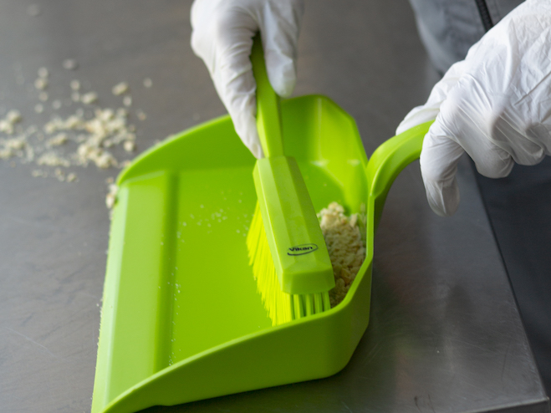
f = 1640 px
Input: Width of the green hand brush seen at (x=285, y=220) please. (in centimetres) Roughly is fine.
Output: 5 centimetres
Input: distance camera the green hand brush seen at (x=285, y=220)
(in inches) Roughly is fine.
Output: 44 inches
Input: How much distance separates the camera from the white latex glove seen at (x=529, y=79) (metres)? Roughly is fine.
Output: 1.16 metres
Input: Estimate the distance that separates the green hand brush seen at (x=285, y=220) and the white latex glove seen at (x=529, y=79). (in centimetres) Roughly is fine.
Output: 20 centimetres
